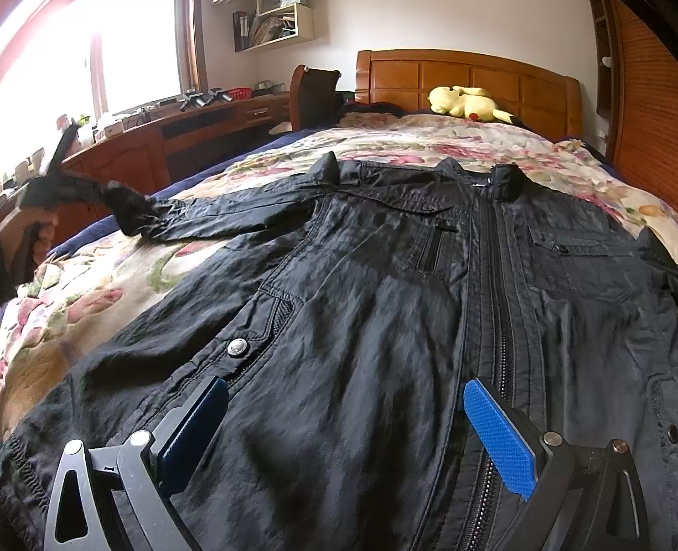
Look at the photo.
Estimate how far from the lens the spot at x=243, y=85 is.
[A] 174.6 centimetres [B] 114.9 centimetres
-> [A] 174.6 centimetres
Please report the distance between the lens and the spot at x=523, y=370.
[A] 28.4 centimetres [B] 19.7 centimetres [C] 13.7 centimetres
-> [C] 13.7 centimetres
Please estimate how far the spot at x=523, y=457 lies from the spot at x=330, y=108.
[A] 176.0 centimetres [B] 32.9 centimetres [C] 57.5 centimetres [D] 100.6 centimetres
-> [A] 176.0 centimetres
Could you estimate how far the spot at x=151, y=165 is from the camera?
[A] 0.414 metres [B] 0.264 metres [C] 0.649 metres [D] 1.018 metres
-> [D] 1.018 metres
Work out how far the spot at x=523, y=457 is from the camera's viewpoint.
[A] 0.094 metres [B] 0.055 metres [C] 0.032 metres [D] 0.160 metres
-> [B] 0.055 metres
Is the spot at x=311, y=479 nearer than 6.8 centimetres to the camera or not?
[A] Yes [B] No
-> [B] No
